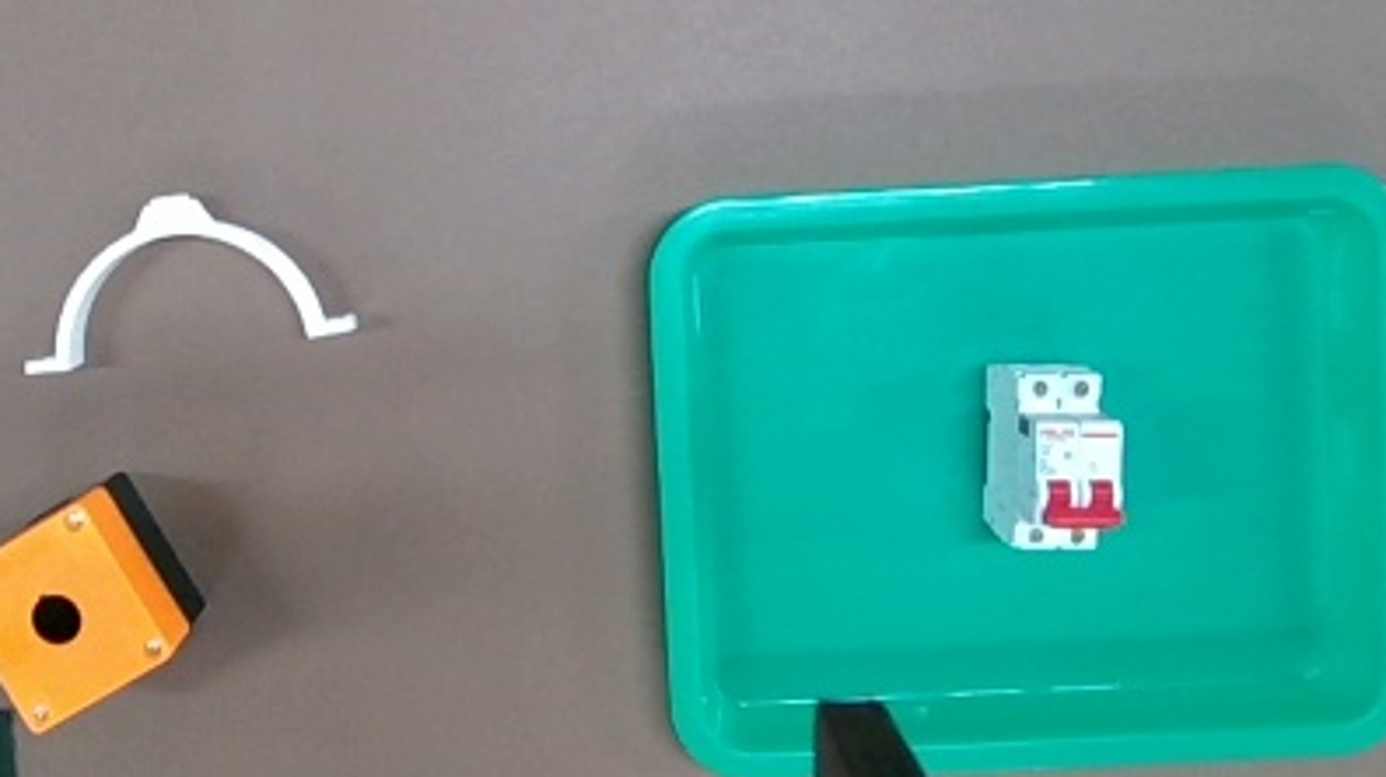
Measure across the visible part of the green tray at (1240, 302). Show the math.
Actual size ≈ 26.1 cm
Edge pixels: (1026, 183), (1054, 764)
Apparent size = √((1054 - 1026)² + (764 - 183)²) = 582 px
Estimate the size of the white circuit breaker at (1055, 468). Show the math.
Actual size ≈ 7.6 cm
Edge pixels: (1055, 365), (1055, 547)
Apparent size = 547 - 365 = 182 px
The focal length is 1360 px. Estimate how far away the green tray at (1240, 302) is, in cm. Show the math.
Depth = focal length · actual size / apparent size = 1360 · 26.1 / 582 = 61.0 cm
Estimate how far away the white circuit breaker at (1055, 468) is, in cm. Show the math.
Depth = focal length · actual size / apparent size = 1360 · 7.6 / 182 = 56.8 cm
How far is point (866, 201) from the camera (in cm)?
59.4
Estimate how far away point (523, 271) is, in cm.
62.2
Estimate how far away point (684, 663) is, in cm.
60.6
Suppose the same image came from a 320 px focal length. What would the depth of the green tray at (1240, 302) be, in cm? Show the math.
Depth = focal length · actual size / apparent size = 320 · 26.1 / 582 = 14.4 cm
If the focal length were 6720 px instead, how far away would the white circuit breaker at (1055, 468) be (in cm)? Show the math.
Depth = focal length · actual size / apparent size = 6720 · 7.6 / 182 = 280.6 cm
